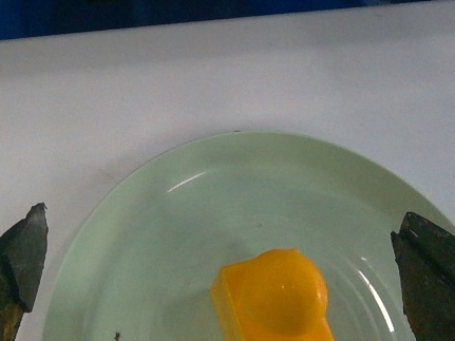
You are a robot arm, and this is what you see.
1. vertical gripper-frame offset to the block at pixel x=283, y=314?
Aligning the fingers with the block at pixel x=283, y=314, as seen in the wrist camera, takes a vertical move of 41mm down.
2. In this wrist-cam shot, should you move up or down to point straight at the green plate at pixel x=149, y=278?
For pointing at the green plate at pixel x=149, y=278, the required shift in the wrist image is down.
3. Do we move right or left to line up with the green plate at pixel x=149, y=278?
The green plate at pixel x=149, y=278 lies to the gripper's left.
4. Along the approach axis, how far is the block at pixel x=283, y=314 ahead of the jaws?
Only counting the approach direction, the block at pixel x=283, y=314 is forward of the fingertip plane by 9mm.
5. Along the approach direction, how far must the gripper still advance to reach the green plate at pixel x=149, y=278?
To be level with the green plate at pixel x=149, y=278, the gripper must still advance 53mm.
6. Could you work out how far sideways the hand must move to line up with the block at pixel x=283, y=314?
The left/right gap between the gripper fingers and the block at pixel x=283, y=314 measures 22mm right.
